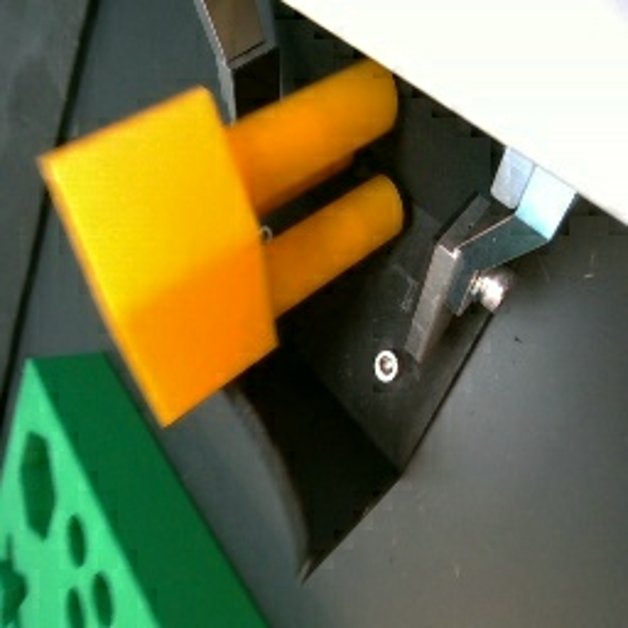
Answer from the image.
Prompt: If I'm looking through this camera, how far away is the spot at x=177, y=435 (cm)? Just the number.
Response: 24.2

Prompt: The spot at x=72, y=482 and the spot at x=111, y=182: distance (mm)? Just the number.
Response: 184

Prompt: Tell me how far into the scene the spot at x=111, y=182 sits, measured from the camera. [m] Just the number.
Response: 0.086

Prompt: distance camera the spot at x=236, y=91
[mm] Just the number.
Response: 147

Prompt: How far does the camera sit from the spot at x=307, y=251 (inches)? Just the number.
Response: 4.9

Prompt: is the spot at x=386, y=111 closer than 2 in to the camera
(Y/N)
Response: N.

